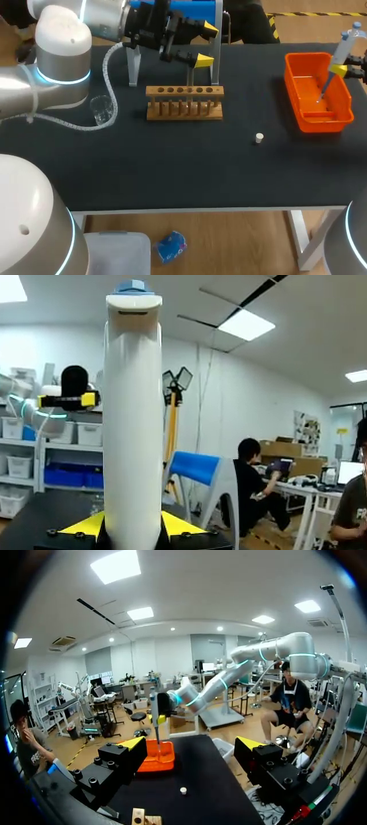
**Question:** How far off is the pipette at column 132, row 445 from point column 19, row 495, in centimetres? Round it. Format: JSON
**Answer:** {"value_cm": 247}

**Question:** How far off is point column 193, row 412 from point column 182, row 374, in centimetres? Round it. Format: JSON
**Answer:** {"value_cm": 102}

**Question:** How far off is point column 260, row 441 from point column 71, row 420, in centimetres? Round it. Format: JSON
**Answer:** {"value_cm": 289}

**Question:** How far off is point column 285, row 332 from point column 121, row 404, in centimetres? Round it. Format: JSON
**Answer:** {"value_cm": 321}

